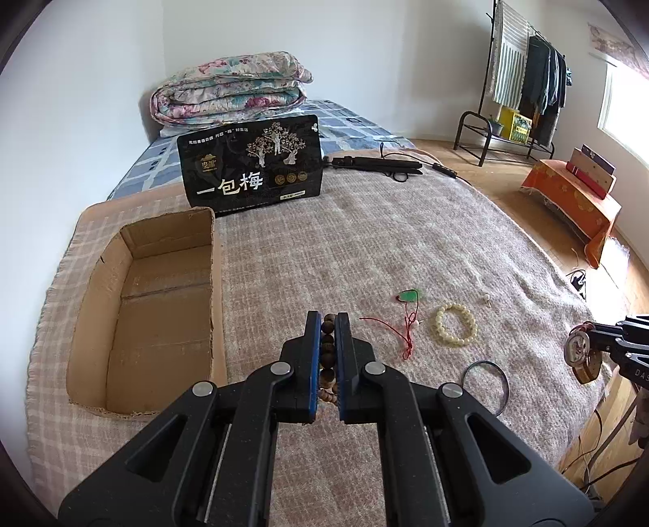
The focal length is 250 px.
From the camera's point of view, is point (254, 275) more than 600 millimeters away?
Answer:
No
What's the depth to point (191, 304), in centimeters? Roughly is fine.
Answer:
About 26 centimeters
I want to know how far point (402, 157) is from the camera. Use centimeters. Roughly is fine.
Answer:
About 62 centimeters
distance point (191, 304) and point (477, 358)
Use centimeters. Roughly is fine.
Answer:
About 34 centimeters
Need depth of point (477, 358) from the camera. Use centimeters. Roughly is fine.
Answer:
About 23 centimeters
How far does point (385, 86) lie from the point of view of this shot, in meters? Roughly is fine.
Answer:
About 1.48 meters
